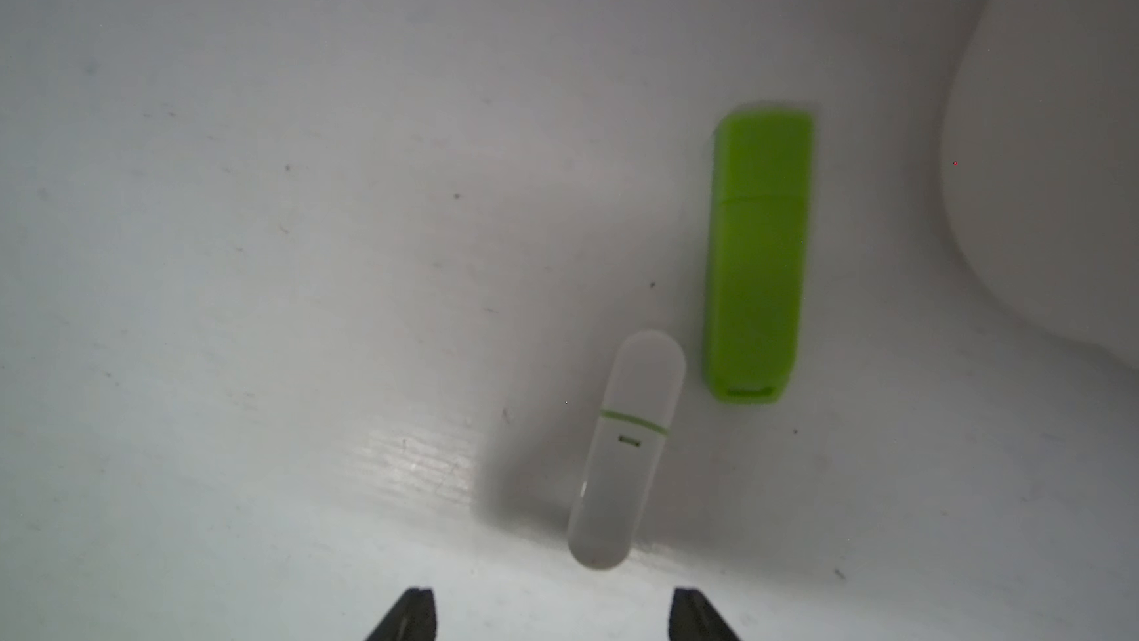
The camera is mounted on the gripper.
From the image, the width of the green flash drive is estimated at 19mm.
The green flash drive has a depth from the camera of 89mm.
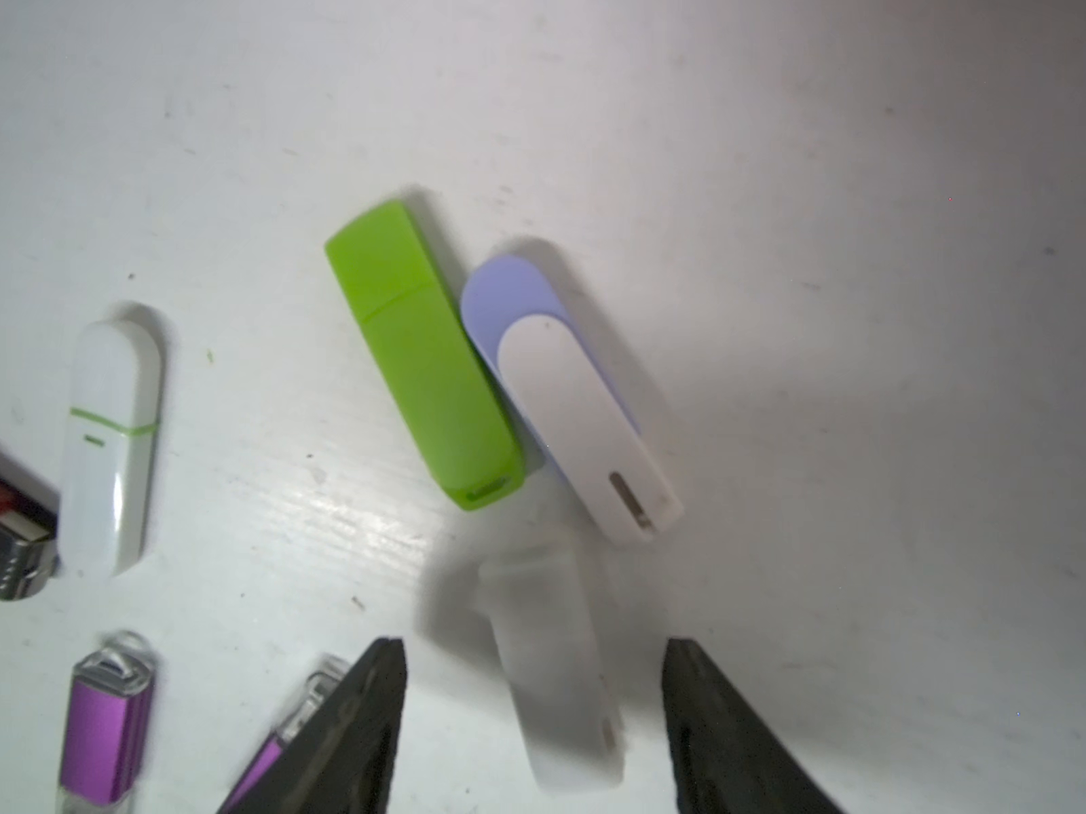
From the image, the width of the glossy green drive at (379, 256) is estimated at 18mm.
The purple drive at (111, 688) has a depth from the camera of 110mm.
